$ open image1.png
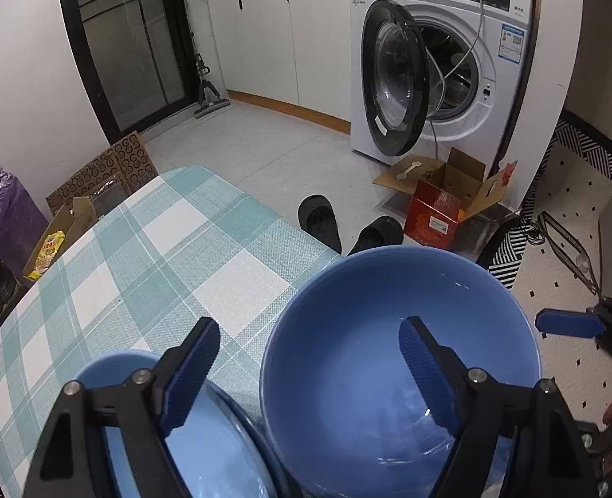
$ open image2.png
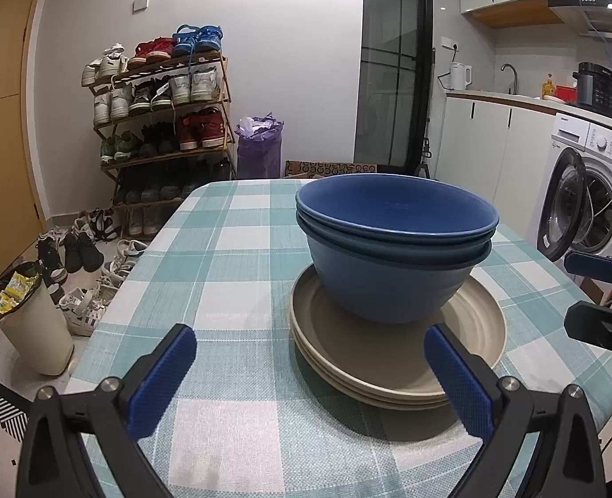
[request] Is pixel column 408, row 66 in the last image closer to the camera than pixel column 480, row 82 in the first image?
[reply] No.
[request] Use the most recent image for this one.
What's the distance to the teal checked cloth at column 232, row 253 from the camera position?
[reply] Roughly 0.356 meters.
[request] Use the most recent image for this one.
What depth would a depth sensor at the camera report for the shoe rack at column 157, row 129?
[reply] Roughly 1.049 meters.
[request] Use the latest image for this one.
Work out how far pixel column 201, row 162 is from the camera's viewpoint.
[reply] Roughly 1.244 meters.
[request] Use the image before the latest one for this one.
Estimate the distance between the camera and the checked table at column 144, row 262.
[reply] Roughly 0.298 meters.
